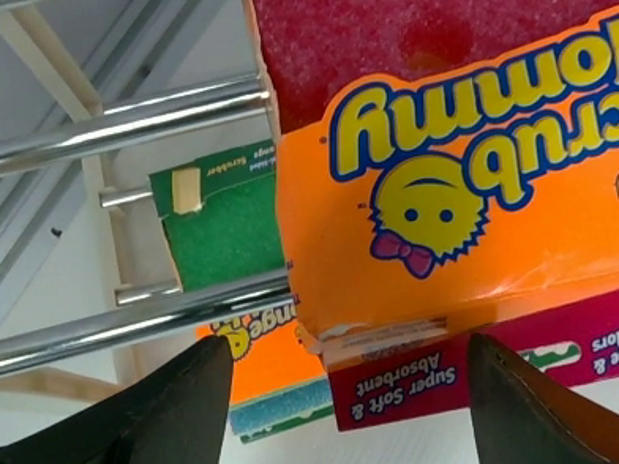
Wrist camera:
1. The surface at 438,403 and the surface at 539,254: which one is nearer to the camera?
the surface at 539,254
2. For this image, is the surface at 611,305 less than 4 inches away from the camera? Return a boolean.
false
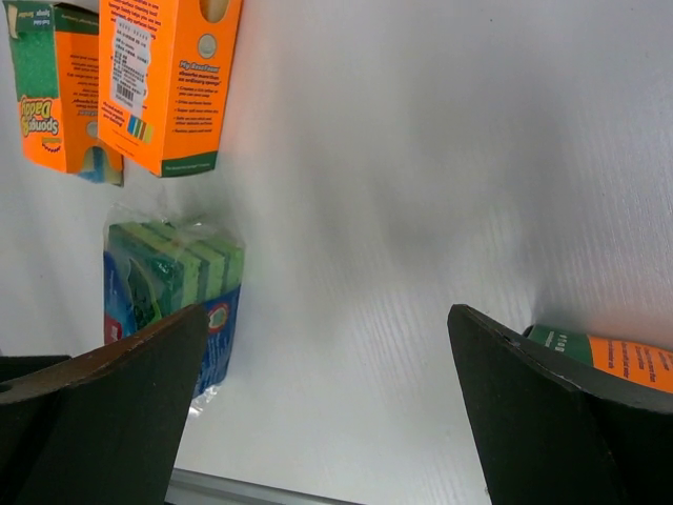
3. For this image, is the surface at 595,60 less than 4 inches away from the camera? Return a boolean.
false
